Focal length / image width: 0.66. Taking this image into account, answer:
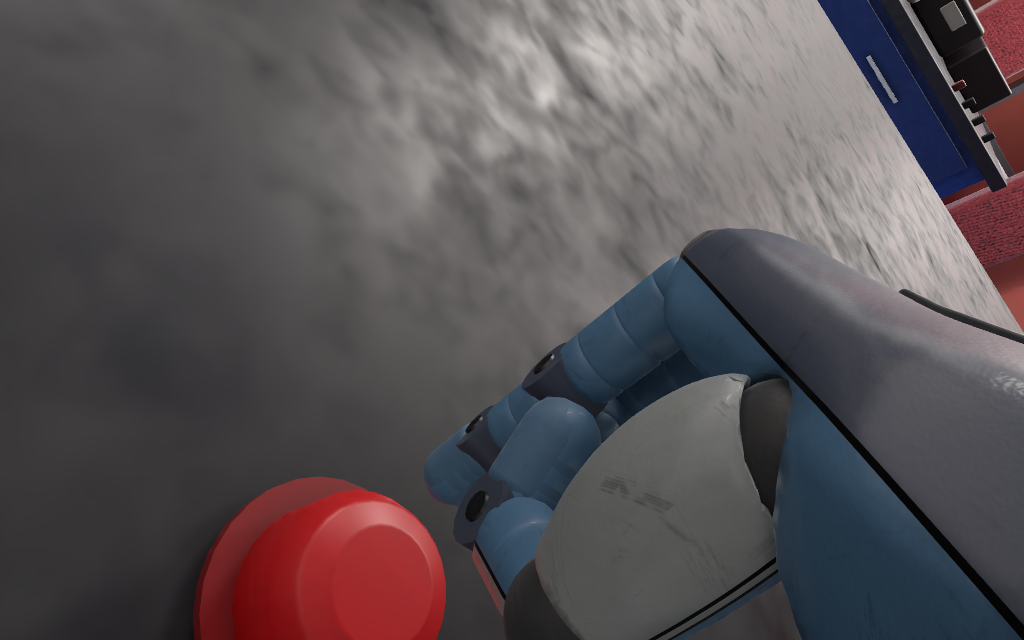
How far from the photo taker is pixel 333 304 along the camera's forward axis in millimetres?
238

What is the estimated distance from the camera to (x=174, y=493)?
179 millimetres

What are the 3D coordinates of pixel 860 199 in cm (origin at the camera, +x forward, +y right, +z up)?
(88.0, 44.6, 15.4)

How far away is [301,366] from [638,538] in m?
0.16

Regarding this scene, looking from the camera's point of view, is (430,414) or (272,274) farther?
(430,414)

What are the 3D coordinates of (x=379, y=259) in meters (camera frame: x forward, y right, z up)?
(0.261, -0.050, 0.023)

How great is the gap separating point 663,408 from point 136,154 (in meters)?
0.19

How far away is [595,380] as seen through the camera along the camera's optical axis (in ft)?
0.42

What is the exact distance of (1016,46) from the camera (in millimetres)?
3934

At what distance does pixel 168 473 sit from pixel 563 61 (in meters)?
0.35

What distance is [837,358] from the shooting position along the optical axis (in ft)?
0.24

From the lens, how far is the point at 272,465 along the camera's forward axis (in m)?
0.20

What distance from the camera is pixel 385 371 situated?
24.3 centimetres

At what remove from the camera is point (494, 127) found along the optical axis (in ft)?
1.15

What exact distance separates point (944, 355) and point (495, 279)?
0.801ft

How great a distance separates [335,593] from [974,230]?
5.51m

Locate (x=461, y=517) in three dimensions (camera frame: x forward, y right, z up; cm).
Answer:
(12.4, -0.9, -3.6)

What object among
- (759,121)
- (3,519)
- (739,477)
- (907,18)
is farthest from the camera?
(907,18)

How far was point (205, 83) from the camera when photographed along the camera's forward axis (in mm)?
236

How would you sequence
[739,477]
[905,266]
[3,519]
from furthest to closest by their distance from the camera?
1. [905,266]
2. [3,519]
3. [739,477]

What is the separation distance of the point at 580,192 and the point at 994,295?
140.2cm

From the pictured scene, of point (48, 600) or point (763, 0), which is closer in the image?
point (48, 600)

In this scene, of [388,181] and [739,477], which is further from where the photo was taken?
[388,181]
